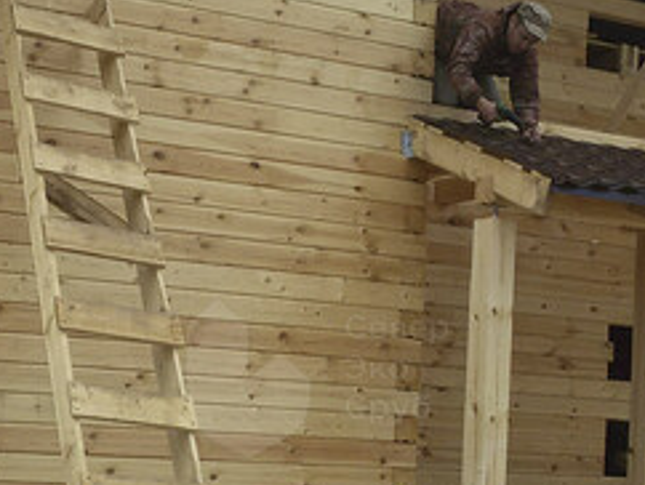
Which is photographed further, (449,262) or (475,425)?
(449,262)

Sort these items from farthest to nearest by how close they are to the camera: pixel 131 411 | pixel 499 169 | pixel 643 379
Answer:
1. pixel 643 379
2. pixel 499 169
3. pixel 131 411

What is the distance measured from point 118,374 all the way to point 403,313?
6.32ft

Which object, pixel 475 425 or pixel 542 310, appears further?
pixel 542 310

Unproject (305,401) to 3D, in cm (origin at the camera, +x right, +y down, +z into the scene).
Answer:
(-10, 92, 924)

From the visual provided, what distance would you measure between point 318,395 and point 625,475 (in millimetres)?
3750

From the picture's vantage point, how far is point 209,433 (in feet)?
29.3

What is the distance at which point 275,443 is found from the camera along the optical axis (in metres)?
9.13

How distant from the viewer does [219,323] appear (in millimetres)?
9038

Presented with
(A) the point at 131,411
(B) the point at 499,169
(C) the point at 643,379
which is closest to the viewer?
(A) the point at 131,411

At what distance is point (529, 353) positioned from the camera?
11744 mm

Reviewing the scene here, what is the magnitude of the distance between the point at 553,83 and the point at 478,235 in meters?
3.61

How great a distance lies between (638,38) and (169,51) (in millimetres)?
5357

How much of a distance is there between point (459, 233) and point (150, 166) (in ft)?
10.5

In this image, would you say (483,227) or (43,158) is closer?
(43,158)

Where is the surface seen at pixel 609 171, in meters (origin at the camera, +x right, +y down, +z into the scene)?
(1.65, -0.40, 9.26)

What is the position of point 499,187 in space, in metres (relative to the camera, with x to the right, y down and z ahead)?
(0.97, -0.30, 8.76)

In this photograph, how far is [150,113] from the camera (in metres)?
8.94

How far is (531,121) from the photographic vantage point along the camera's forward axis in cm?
959

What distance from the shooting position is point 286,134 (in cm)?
938

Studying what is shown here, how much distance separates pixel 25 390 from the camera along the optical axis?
8.29 meters

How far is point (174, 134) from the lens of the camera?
9.00 m

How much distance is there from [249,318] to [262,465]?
2.77 ft
